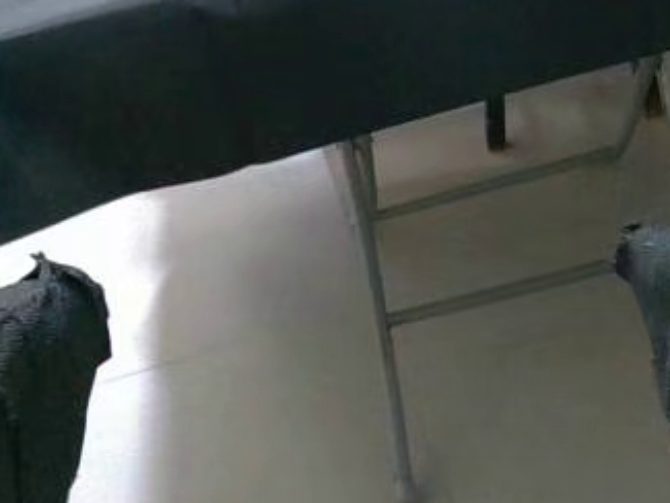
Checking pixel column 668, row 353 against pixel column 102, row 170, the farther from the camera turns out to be pixel column 102, row 170.
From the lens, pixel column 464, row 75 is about 0.432 m away.
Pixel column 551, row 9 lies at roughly 0.419 m from the camera.
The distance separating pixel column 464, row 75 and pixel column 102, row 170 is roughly 0.201 m.
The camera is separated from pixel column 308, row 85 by 0.435 m.
